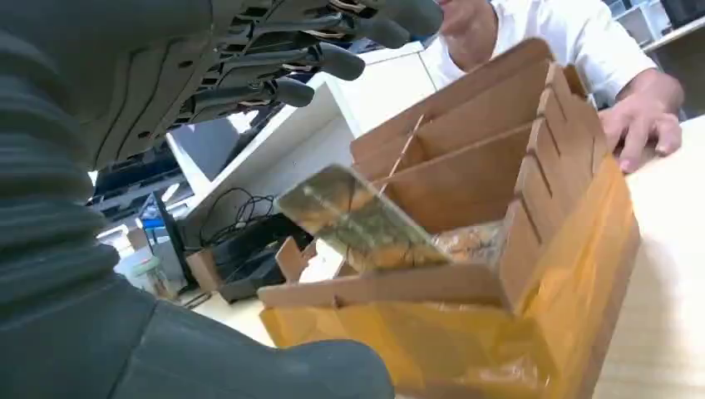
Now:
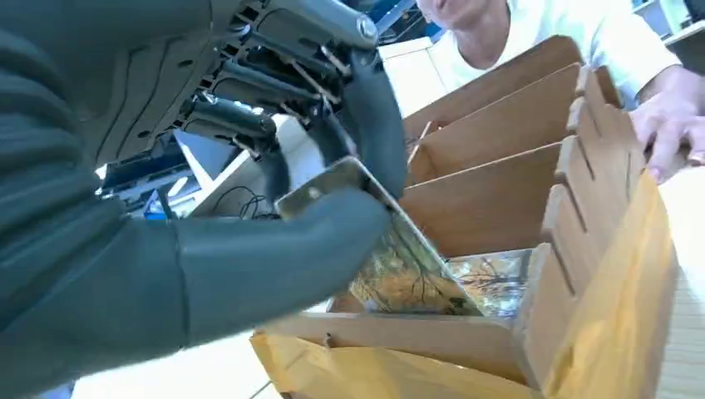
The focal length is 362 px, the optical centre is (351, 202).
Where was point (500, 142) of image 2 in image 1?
[484, 131]
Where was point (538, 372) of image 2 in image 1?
[510, 297]
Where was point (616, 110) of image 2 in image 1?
[581, 101]
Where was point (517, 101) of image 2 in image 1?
[497, 94]
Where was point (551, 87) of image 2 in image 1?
[526, 81]
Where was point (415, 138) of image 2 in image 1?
[410, 129]
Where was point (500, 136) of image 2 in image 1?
[484, 126]
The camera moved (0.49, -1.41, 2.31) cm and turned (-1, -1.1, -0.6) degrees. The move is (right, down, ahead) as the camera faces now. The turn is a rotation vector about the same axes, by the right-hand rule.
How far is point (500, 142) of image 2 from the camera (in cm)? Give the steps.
Match in image 1: (484, 131)
Lens distortion: small
Without the rotation = (484, 131) rotated by (1, 1.1, 0.6) degrees = (493, 125)
Disparity in y = 125 − 142 = -17 px
Pixels from centre = 125 − 202 = -77 px
Depth = (focal length × move down − pixels from centre × move ahead) / disparity = (362 × (-1.41) − (-77) × 2.31) / (-17) = (-510.42 − (-177.87)) / (-17) = -332.55 / (-17) = 19.6 cm
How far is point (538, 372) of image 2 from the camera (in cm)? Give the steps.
Match in image 1: (510, 297)
Lens distortion: small
Without the rotation = (510, 297) rotated by (1, 1.1, 0.6) degrees = (517, 293)
Disparity in y = 293 − 372 = -79 px
Pixels from centre = 293 − 202 = 91 px
Depth = (focal length × move down − pixels from centre × move ahead) / disparity = (362 × (-1.41) − 91 × 2.31) / (-79) = (-510.42 − 210.21) / (-79) = -720.63 / (-79) = 9.1 cm
